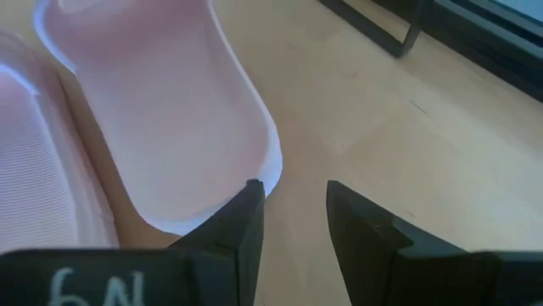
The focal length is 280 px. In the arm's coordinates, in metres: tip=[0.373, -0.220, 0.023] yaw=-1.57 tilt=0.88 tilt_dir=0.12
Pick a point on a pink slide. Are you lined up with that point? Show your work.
Pink slide: pixel (162, 111)
Going straight down, the gripper lands at: (298, 220)
Error right in the image ~ -0.076 m
Error up in the image ~ 0.063 m
Image right, in the arm's axes = (cos(yaw), sin(yaw)) = (cos(-1.57), sin(-1.57)) = (0.001, -1.000)
Image up, in the arm's axes = (-sin(yaw), cos(yaw)) = (1.000, 0.001)
Move = error right * image right + error up * image up = -0.076 * (0.001, -1.000) + 0.063 * (1.000, 0.001) = (0.063, 0.076) m
New position = tip + move = (0.373, -0.220) + (0.063, 0.076) = (0.436, -0.144) m
Length of the move = sqrt(0.063**2 + 0.076**2) = 0.099 m
Lined up (within 0.02 m)? 0.099 >= 0.02, so no
